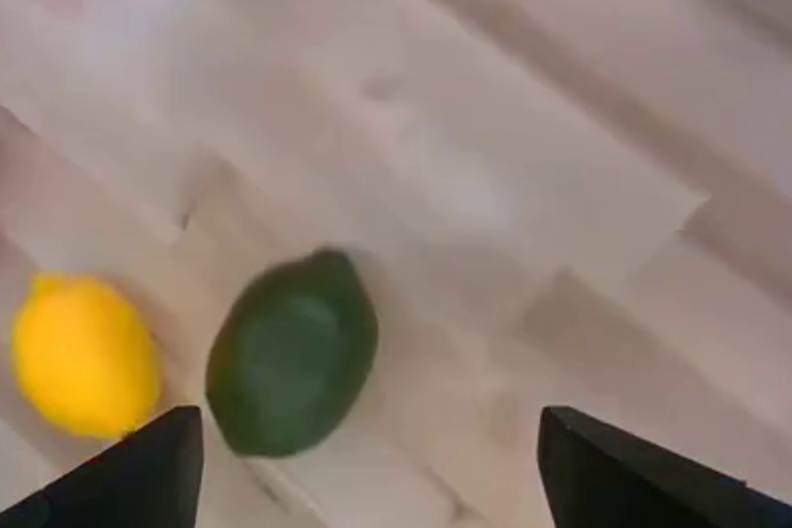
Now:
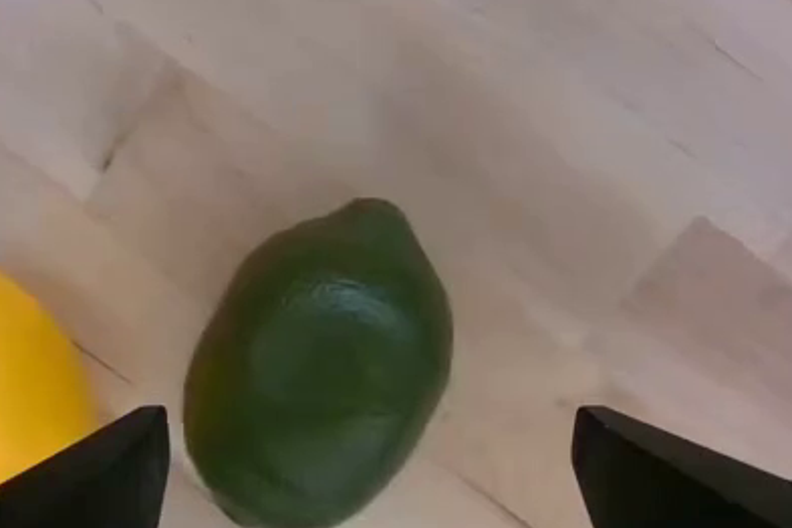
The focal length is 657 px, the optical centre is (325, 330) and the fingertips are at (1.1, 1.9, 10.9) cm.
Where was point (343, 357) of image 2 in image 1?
[301, 343]
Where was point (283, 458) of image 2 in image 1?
[261, 403]
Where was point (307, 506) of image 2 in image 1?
[276, 434]
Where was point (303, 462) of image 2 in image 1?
[273, 405]
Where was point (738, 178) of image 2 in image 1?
[585, 242]
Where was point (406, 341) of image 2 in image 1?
[340, 333]
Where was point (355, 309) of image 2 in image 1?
[310, 313]
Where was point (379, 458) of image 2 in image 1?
[322, 403]
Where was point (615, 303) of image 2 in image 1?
[507, 329]
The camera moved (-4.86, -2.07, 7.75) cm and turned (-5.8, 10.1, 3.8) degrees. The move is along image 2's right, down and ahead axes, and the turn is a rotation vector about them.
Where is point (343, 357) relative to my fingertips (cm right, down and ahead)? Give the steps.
In image 1: (301, 343)
Lens distortion: small
Without the rotation = (301, 343) rotated by (5.8, -10.1, -3.8) degrees = (181, 281)
Parallax in x = 181 - 343 = -162 px
Pixels from centre = 181 - 325 = -144 px
Depth = (focal length · move right - pixels from centre · move ahead) / parallax = (657 · (-4.86) - (-144) · 7.75) / (-162) = (-3193.02 - (-1116)) / (-162) = -2077.02 / (-162) = 12.8 cm
Right of the camera = (x - centre x) · depth / focal length = (343 - 325) · 12.8 / 657 = 0.4 cm
Down from the camera = (y - centre y) · depth / focal length = (357 - 330) · 12.8 / 657 = 0.5 cm
From the fingertips = (right, down, depth) - fingertips = (0.4, 0.5, 12.8) - (1.1, 1.9, 10.9) = (-0.7, -1.4, 1.9) cm
Would closing now pinch that exact spot? no
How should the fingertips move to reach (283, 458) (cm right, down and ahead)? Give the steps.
In image 1: (261, 403)
Lens distortion: small
Without the rotation = (261, 403) rotated by (5.8, -10.1, -3.8) degrees = (145, 345)
Parallax in x = 145 - 283 = -138 px
Pixels from centre = 145 - 325 = -180 px
Depth = (focal length · move right - pixels from centre · move ahead) / parallax = (657 · (-4.86) - (-180) · 7.75) / (-138) = (-3193.02 - (-1395)) / (-138) = -1798.02 / (-138) = 13.0 cm
Right of the camera = (x - centre x) · depth / focal length = (283 - 325) · 13.0 / 657 = -0.8 cm
Down from the camera = (y - centre y) · depth / focal length = (458 - 330) · 13.0 / 657 = 2.5 cm
From the fingertips = (right, down, depth) - fingertips = (-0.8, 2.5, 13.0) - (1.1, 1.9, 10.9) = (-1.9, 0.6, 2.1) cm
Would closing now pinch that exact spot? no
